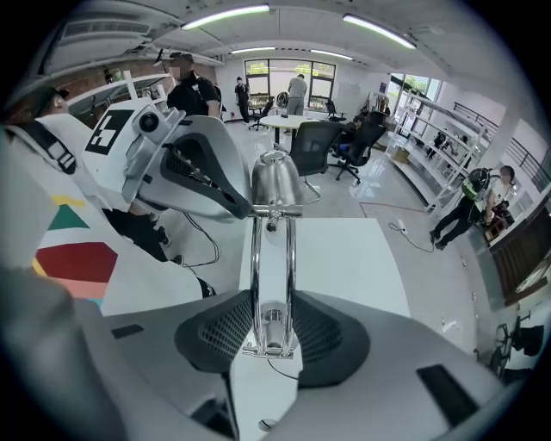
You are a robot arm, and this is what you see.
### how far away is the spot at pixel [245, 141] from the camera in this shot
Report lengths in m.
The spot at pixel [245, 141] appears at a camera distance of 3.05 m.

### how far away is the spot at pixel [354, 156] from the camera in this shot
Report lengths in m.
The spot at pixel [354, 156] appears at a camera distance of 1.70 m.

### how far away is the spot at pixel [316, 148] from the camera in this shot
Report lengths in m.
The spot at pixel [316, 148] appears at a camera distance of 1.10 m.

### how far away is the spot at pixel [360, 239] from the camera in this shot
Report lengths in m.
The spot at pixel [360, 239] appears at a camera distance of 0.47 m.

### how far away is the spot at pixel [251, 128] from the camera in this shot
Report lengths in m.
The spot at pixel [251, 128] appears at a camera distance of 3.73 m.

